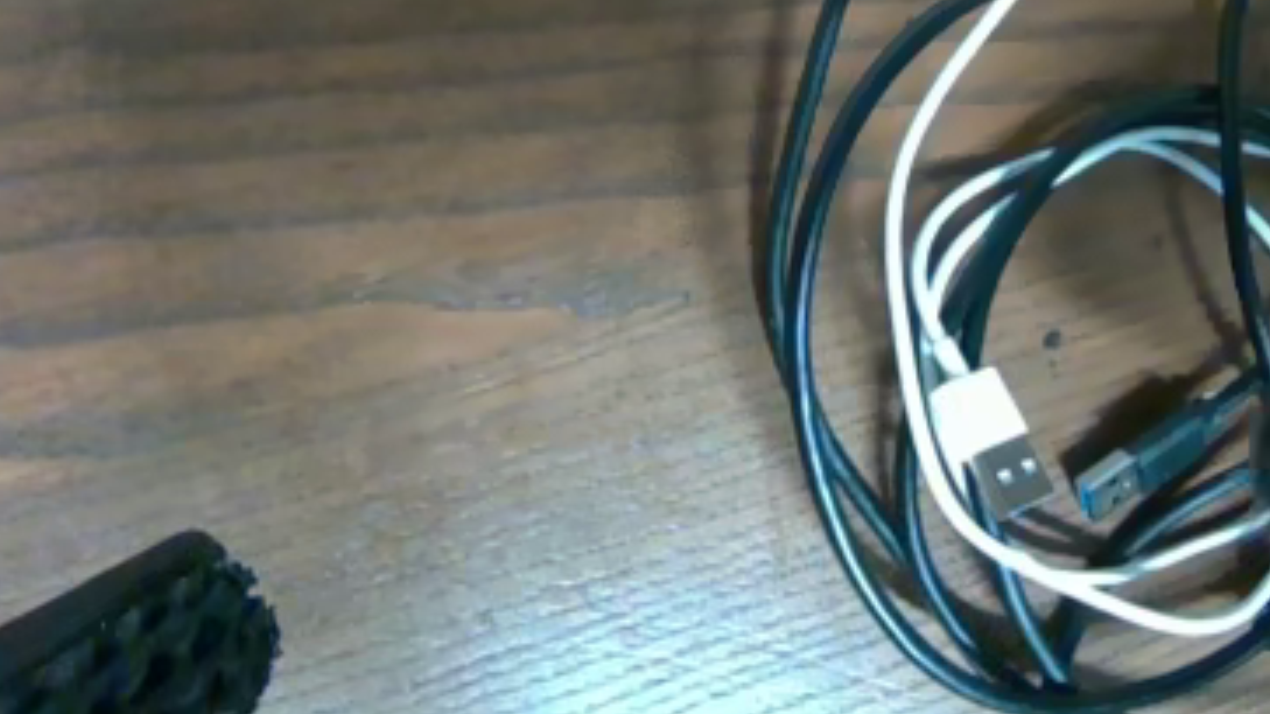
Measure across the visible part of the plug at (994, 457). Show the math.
Real size: about 3.0 cm
Edges: (955, 378), (1021, 510)
Apparent size = sqrt((1021 - 955)^2 + (510 - 378)^2) = 148 px
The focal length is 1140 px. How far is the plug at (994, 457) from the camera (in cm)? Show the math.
Distance from the camera = focal length * real size / apparent size = 1140 * 3.0 / 148 = 23.1 cm
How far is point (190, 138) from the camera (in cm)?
19.8
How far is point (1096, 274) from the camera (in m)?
0.246
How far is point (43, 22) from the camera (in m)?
0.194
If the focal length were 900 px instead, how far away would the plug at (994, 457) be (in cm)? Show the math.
Distance from the camera = focal length * real size / apparent size = 900 * 3.0 / 148 = 18.2 cm
